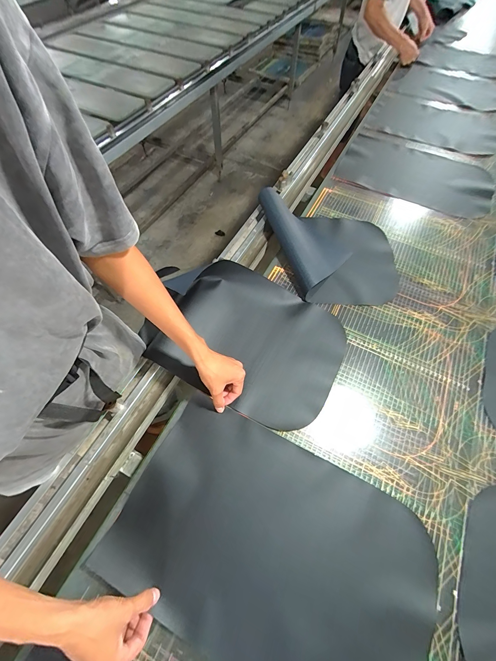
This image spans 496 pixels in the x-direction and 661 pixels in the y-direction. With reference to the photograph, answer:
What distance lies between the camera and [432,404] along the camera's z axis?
1.924ft

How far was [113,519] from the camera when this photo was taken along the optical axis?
471 millimetres

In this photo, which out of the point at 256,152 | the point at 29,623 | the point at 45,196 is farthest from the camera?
the point at 256,152

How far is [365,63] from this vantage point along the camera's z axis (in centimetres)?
159.6

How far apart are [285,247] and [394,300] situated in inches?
12.64

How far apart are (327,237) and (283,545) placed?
76.4 centimetres

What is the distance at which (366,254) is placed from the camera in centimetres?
80.9

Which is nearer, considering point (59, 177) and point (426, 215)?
point (59, 177)

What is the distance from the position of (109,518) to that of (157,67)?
1.935 meters

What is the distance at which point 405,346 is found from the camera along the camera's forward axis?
65.0cm

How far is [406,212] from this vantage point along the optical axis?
0.912 m

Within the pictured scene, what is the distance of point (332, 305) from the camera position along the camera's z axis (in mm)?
699

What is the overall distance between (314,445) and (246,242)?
534 millimetres

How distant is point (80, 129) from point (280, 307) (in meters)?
0.496

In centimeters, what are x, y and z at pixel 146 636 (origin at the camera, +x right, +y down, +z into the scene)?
(-14.3, 43.2, 38.5)

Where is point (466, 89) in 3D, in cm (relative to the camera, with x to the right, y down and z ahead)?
(150.9, -166.1, 187.8)

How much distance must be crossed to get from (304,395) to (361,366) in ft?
0.512

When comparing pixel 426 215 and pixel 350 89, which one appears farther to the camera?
pixel 350 89

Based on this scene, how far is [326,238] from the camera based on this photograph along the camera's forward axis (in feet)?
2.688

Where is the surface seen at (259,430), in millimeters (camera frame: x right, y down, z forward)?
(24, 200, 546)

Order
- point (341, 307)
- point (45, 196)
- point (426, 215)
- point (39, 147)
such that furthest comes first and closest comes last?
point (426, 215)
point (341, 307)
point (45, 196)
point (39, 147)

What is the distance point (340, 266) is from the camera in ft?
2.496
